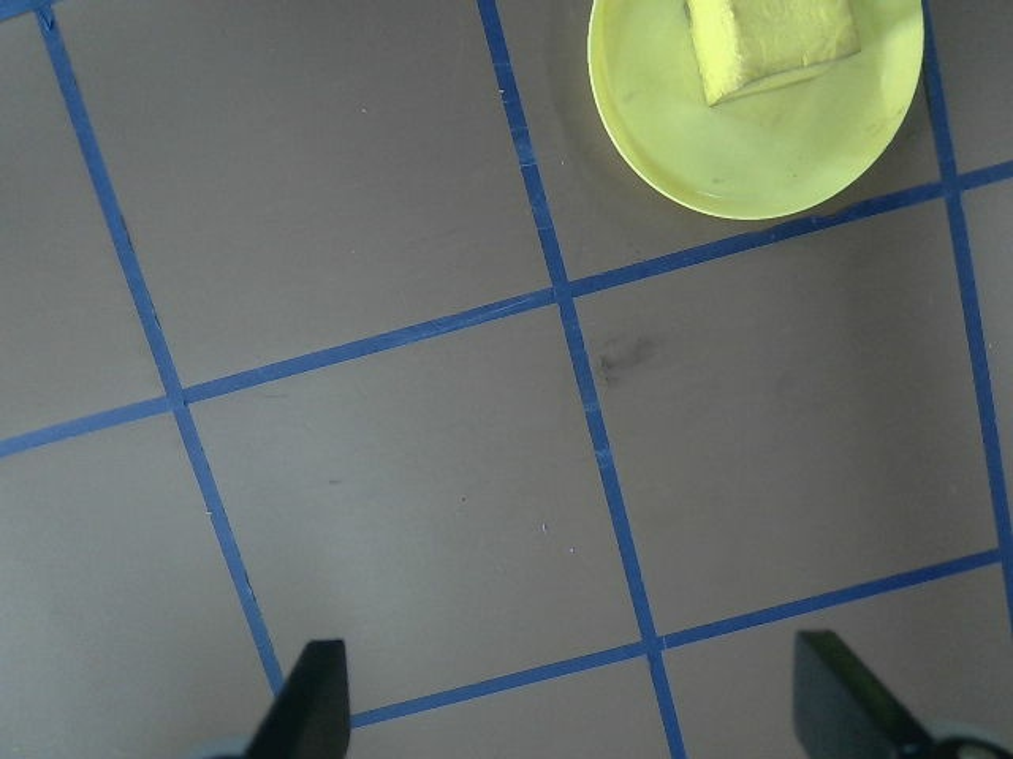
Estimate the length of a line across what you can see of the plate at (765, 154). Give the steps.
Physical span ≈ 17.1 cm
Edge pixels: (599, 109), (906, 109)
Apparent span = 906 - 599 = 307 px
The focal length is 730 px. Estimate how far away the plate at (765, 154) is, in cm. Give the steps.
Distance = focal length * physical span / apparent span = 730 * 17.1 / 307 = 40.7 cm
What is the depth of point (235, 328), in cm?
44.1
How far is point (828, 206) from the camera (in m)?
0.434
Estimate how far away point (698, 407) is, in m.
0.453
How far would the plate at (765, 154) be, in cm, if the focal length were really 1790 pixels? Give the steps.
Distance = focal length * physical span / apparent span = 1790 * 17.1 / 307 = 99.7 cm
